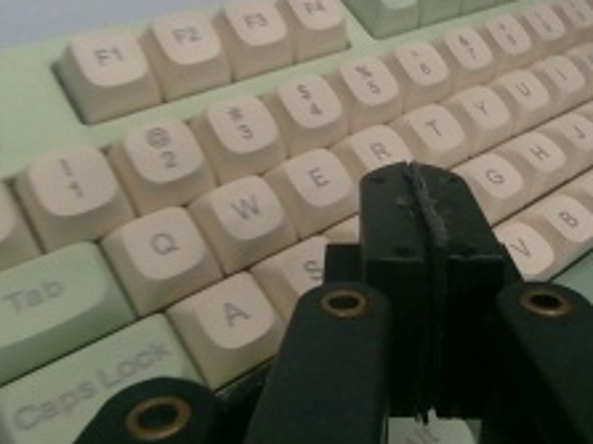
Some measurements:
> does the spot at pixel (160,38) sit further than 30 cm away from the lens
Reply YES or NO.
NO
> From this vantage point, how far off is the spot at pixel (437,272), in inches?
3.1 in
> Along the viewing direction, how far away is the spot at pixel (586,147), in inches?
6.1 in
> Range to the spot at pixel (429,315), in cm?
7.8 cm
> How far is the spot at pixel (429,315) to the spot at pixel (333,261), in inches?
0.7 in
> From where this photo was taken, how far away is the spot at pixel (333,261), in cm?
9.0 cm
